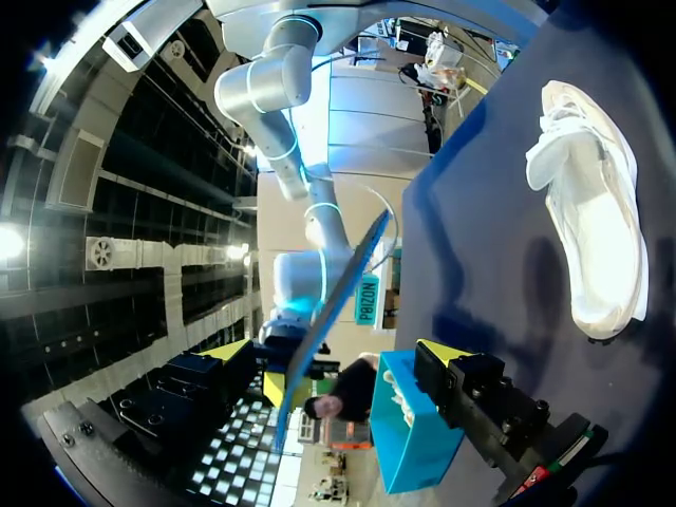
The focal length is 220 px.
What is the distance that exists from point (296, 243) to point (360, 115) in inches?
61.53

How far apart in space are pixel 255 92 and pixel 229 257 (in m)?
5.58

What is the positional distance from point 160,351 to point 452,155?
480.0 centimetres

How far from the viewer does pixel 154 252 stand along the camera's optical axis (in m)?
3.01

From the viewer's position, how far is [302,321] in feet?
1.19

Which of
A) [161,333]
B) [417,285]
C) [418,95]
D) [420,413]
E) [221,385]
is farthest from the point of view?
[161,333]

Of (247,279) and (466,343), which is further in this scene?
(247,279)

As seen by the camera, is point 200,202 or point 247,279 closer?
point 200,202

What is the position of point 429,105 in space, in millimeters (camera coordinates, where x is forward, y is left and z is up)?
(1982, -1086, 1788)

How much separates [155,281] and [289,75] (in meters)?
4.36

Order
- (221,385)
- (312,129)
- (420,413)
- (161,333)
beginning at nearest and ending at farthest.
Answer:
(221,385) → (420,413) → (312,129) → (161,333)

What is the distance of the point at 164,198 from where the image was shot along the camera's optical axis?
315.4cm

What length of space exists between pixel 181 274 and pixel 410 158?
14.368ft

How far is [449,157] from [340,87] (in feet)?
7.36

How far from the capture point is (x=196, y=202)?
4026 mm

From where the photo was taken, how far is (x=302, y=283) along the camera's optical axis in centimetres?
36.9

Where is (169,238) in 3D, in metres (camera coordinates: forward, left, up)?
(3.431, 3.216, 0.396)

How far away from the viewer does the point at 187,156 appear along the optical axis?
3261mm

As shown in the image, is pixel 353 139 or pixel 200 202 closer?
pixel 353 139

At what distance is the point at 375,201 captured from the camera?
212.7cm

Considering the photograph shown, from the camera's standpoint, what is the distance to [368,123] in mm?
2073

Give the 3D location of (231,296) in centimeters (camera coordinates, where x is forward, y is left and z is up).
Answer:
(538.8, 274.8, -99.2)

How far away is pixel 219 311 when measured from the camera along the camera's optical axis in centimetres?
464.7
